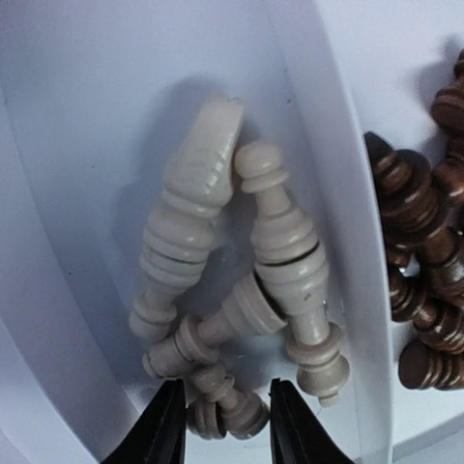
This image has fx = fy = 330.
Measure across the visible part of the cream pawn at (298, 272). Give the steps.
Actual size ~ 1.7 cm
Endpoints: (262, 282), (328, 264)
Size in the image = sqrt((328 - 262)**2 + (282 - 264)**2) = 68 px
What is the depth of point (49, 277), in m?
0.084
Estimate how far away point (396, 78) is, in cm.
7.7
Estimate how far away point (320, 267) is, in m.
0.076
